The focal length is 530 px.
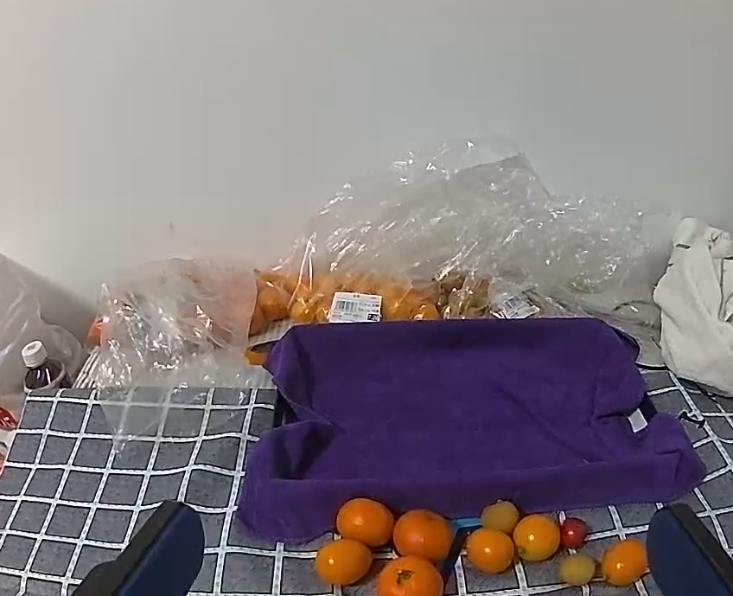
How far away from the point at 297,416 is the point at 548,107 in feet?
1.504

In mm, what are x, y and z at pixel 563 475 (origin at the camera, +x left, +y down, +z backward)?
(-144, 130, -358)

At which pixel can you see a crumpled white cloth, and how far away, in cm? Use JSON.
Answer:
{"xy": [716, 309], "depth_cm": 46.5}

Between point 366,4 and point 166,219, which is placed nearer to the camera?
point 366,4

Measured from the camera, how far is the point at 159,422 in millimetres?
466

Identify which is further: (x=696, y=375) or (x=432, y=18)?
(x=432, y=18)

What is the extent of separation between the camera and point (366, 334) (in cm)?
53.3

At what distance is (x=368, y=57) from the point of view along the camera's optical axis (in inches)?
22.34

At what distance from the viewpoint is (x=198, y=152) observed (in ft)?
2.016

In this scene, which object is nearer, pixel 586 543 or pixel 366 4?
pixel 586 543

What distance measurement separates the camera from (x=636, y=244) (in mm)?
592

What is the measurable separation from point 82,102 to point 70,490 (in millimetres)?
460

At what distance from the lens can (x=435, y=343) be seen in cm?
53.3

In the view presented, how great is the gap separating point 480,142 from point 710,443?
424 millimetres

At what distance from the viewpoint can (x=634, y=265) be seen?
0.598 m

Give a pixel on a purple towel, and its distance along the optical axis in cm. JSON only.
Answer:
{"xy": [468, 420], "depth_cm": 45.6}

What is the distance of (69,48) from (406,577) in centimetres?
67.8

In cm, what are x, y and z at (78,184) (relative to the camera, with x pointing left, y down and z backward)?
(38.6, -15.7, -62.4)

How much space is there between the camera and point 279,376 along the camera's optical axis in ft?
1.543
